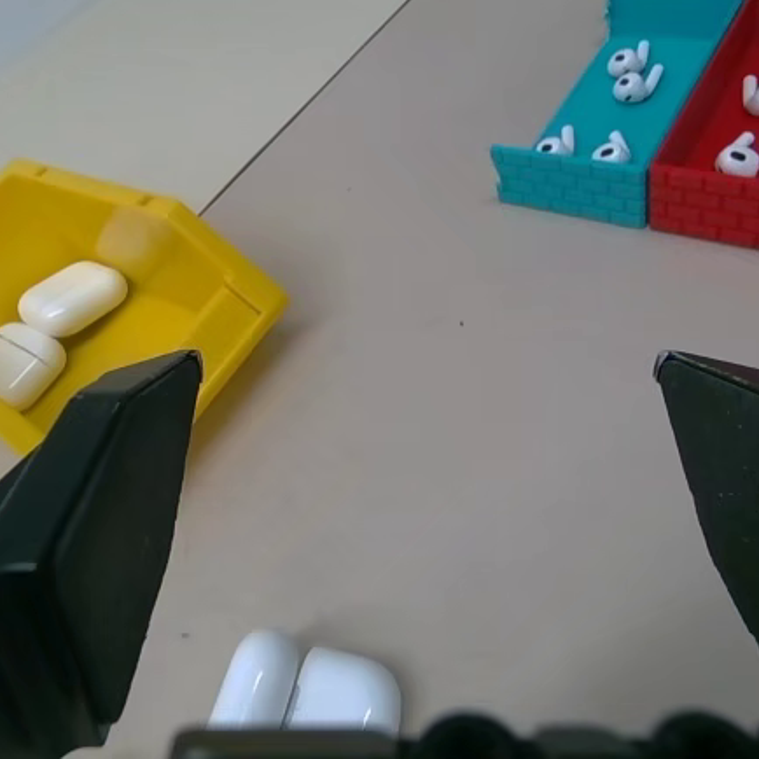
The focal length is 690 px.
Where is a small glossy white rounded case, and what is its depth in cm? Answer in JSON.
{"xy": [86, 291], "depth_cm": 34.7}
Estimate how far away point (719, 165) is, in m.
0.290
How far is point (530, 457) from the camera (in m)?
0.244
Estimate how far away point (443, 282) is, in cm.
31.1
